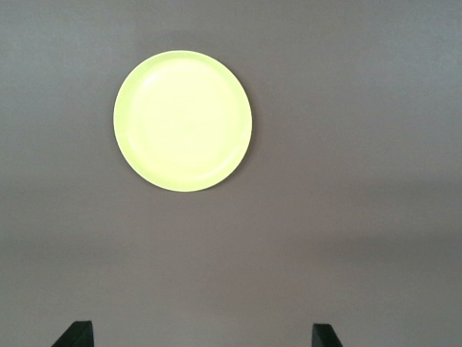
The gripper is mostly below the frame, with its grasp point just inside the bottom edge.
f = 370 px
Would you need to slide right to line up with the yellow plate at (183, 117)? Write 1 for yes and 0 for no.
0
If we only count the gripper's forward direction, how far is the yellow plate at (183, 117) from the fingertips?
14.0 in
